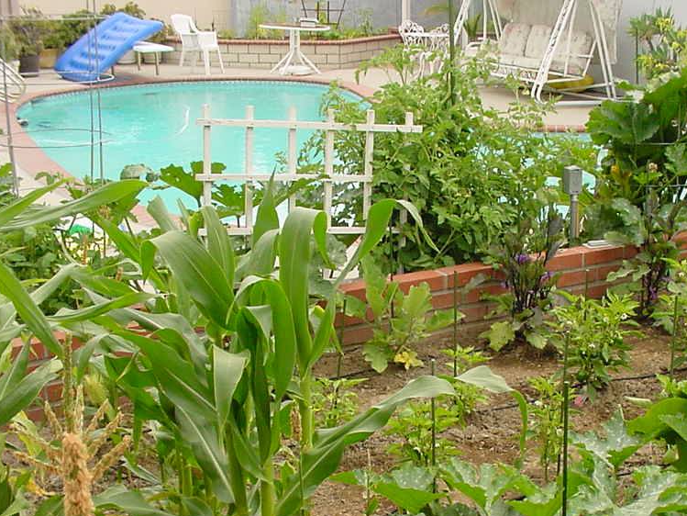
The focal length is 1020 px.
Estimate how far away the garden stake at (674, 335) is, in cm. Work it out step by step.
Endpoints: (677, 296), (672, 375)
True span ≈ 25.0 cm
Span in pixels = √((677 − 672)² + (375 − 296)²) = 79 px
Depth = focal length × true span / span in pixels = 1020 × 25.0 / 79 = 322.8 cm
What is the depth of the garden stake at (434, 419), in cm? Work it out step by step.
Endpoints: (433, 358), (433, 466)
True span ≈ 23.3 cm
Span in pixels = 466 − 358 = 108 px
Depth = focal length × true span / span in pixels = 1020 × 23.3 / 108 = 220.1 cm
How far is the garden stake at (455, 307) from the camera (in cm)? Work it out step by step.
Endpoints: (455, 266), (455, 346)
True span ≈ 25.2 cm
Span in pixels = 346 − 266 = 80 px
Depth = focal length × true span / span in pixels = 1020 × 25.2 / 80 = 321.3 cm
